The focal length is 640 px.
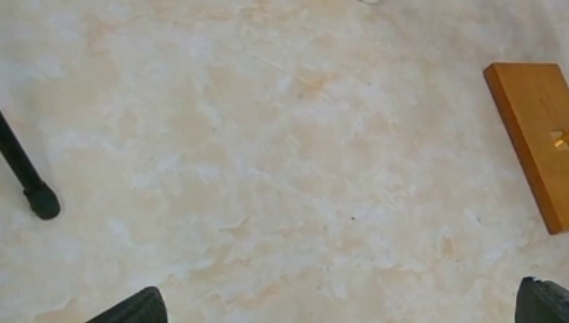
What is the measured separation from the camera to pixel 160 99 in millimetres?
552

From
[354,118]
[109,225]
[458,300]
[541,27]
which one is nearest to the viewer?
[109,225]

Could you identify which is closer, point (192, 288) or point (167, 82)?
point (192, 288)

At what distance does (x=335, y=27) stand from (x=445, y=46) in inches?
5.85

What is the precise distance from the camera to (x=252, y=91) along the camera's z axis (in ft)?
1.951

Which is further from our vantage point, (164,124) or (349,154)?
(349,154)

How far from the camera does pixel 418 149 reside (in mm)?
649

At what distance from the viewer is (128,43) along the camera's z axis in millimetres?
564

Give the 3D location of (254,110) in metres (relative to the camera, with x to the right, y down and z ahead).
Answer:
(-0.026, -0.045, 0.586)

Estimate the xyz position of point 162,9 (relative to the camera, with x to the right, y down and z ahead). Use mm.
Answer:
(-108, -135, 595)

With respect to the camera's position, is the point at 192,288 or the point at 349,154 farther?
the point at 349,154

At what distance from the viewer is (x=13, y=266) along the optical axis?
0.446m

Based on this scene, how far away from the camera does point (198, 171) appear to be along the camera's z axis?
0.536m

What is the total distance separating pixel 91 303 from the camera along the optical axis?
45.4cm

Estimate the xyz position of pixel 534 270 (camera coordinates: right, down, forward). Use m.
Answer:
(0.265, 0.115, 0.641)

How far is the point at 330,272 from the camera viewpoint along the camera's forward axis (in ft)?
1.774

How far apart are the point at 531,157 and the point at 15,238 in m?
0.522

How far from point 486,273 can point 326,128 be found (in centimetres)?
21.5

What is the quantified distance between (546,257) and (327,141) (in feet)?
0.905

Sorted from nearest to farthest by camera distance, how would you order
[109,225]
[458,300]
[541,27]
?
1. [109,225]
2. [458,300]
3. [541,27]

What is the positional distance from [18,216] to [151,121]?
0.429ft

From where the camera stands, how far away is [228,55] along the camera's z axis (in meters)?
0.602

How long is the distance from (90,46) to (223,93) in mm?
115
